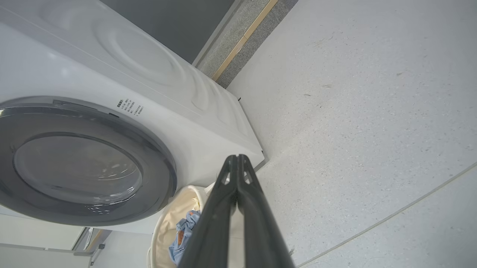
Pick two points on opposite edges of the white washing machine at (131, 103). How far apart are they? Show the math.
True size ≈ 77.3 cm
Edges: (131, 23), (131, 231)
Size in the image = 231 - 23 = 208 px
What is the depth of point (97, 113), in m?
0.368
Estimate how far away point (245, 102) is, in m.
0.913
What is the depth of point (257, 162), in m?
0.648
